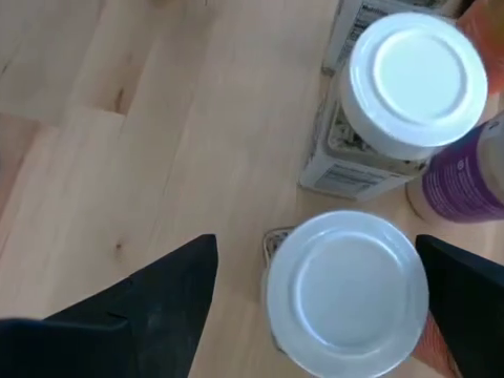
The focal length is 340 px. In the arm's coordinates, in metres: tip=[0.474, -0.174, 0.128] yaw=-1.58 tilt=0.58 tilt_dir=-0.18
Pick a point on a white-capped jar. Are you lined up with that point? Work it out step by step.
White-capped jar: pixel (348, 289)
Spot straight below the gripper: (318, 247)
Gap right in the image ≈ 0.003 m
Gap up in the image ≈ -0.012 m
Image right, in the arm's axes = (cos(yaw), sin(yaw)) = (cos(-1.58), sin(-1.58)) = (-0.009, -1.000)
Image up, in the arm's axes = (-sin(yaw), cos(yaw)) = (1.000, -0.009)
Move = gap right × image right + gap up × image up = 0.003 × (-0.009, -1.000) + (-0.012) × (1.000, -0.009) = (-0.012, -0.003) m
Goal = tip + move = (0.474, -0.174) + (-0.012, -0.003) = (0.462, -0.177) m
Length of the move = √((-0.012)² + (-0.003)²) = 0.012 m
Lined up (within 0.02 m)? 0.012 < 0.02, so yes
